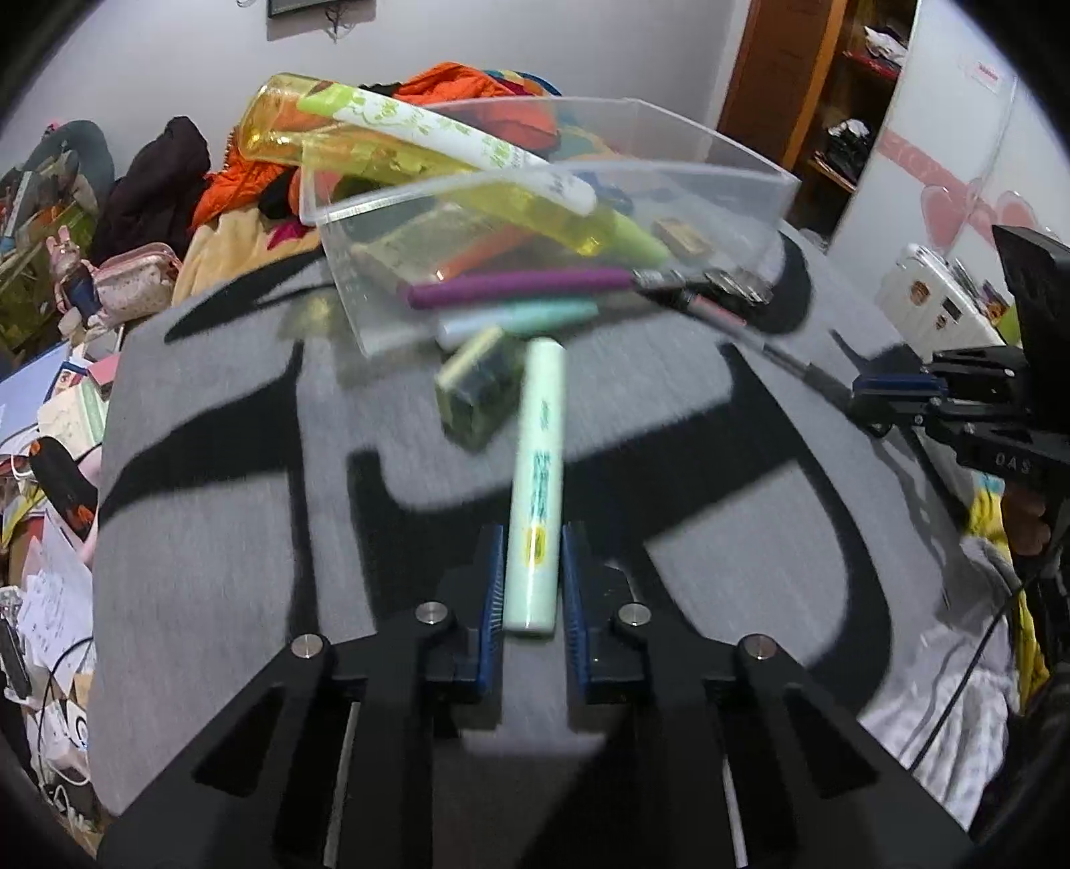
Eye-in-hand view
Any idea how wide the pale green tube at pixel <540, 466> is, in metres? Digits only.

0.015

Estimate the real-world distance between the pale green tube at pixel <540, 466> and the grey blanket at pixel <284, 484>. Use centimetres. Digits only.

9.3

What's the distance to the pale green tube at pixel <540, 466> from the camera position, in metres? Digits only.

0.124

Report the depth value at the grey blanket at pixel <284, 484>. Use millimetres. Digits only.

128

